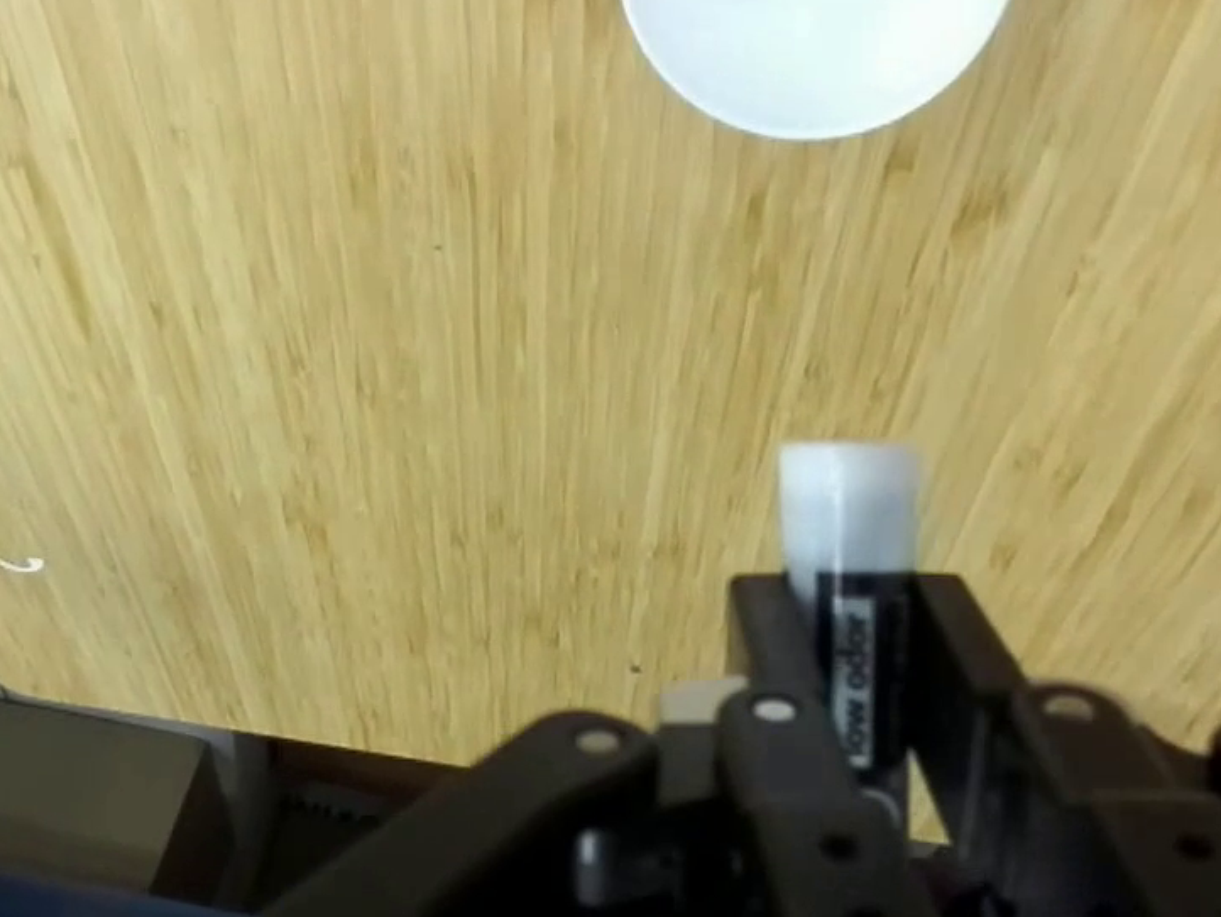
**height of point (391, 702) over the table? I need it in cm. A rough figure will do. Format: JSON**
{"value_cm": 0}

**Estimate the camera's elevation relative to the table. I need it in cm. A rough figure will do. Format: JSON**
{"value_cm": 31}

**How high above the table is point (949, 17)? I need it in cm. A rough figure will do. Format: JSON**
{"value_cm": 8}

